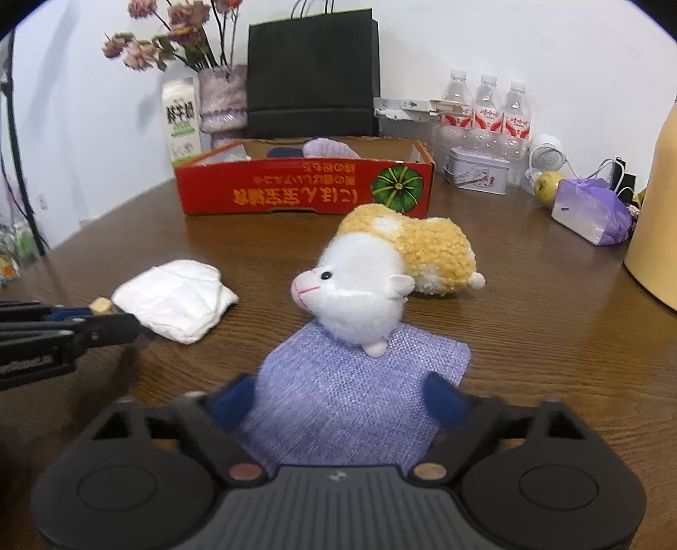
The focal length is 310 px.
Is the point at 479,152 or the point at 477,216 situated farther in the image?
the point at 479,152

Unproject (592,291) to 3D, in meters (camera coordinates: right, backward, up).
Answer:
(0.254, -0.242, 0.014)

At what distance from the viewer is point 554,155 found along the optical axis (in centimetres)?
45.3

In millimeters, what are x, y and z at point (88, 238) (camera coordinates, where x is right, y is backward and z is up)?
(-392, -366, 103)

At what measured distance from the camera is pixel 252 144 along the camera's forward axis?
0.527 meters

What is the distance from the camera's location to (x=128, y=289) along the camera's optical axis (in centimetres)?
22.1

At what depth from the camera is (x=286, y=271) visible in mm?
264

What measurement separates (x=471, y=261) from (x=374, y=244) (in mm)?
76

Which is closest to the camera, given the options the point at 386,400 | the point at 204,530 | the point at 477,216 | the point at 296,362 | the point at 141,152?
the point at 204,530

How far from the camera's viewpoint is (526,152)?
493 millimetres

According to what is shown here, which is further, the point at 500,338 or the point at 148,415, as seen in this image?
the point at 500,338

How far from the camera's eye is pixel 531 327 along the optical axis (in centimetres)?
20.3

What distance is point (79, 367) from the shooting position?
0.552ft

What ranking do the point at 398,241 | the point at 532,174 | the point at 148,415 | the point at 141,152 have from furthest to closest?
the point at 141,152 > the point at 532,174 > the point at 398,241 > the point at 148,415

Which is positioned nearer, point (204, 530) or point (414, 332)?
point (204, 530)

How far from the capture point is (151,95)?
62.2 centimetres

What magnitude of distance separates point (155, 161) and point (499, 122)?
35.66 inches

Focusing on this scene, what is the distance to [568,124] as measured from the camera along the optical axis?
0.452 meters

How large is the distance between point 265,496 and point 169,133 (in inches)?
27.72

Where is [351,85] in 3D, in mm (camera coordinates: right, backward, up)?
(20, -452, 383)

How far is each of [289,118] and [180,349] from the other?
0.502m

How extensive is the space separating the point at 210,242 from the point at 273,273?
10.8cm

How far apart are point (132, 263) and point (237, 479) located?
1.064ft
